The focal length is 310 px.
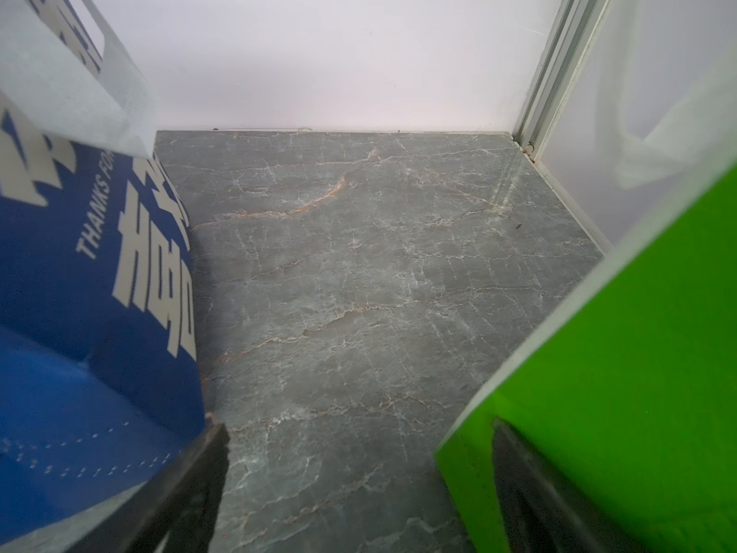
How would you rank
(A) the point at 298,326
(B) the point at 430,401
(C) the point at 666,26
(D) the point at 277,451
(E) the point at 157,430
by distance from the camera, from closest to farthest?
(E) the point at 157,430
(D) the point at 277,451
(B) the point at 430,401
(A) the point at 298,326
(C) the point at 666,26

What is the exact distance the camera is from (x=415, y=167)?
34.0 centimetres

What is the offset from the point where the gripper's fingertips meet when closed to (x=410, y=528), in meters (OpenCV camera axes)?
(0.022, 0.058, 0.048)

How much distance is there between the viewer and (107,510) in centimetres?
13.9

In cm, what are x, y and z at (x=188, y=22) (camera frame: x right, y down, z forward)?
(-19.7, -25.7, 32.2)

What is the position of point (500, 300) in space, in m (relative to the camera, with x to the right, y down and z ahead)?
(0.095, 0.016, 0.230)

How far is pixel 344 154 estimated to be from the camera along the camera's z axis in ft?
1.151

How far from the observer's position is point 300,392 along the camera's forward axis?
0.179 m

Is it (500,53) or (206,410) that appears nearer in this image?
(206,410)

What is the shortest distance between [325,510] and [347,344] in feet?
0.268

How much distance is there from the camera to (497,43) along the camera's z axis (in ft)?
1.173

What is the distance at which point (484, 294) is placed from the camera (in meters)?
0.233

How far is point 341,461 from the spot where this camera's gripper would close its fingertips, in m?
0.075

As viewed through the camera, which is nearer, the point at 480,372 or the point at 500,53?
the point at 480,372

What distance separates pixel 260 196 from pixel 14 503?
0.237 metres

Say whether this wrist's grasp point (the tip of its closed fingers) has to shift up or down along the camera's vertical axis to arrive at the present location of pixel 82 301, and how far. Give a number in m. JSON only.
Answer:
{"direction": "up", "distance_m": 0.041}

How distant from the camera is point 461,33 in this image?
34.8cm

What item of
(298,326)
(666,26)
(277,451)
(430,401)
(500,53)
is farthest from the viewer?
(500,53)

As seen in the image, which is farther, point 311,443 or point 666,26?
point 666,26

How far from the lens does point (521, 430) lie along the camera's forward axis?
3.50 inches

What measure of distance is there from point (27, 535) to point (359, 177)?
0.310 metres

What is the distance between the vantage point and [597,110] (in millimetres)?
352

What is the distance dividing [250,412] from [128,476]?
0.056 meters

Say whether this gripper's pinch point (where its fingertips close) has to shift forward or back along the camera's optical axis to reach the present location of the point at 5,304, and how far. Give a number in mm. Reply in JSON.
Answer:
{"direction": "back", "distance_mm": 25}

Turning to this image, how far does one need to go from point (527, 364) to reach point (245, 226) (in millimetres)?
242

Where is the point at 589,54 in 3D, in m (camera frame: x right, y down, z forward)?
(0.249, -0.233, 0.353)

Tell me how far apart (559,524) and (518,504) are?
20mm
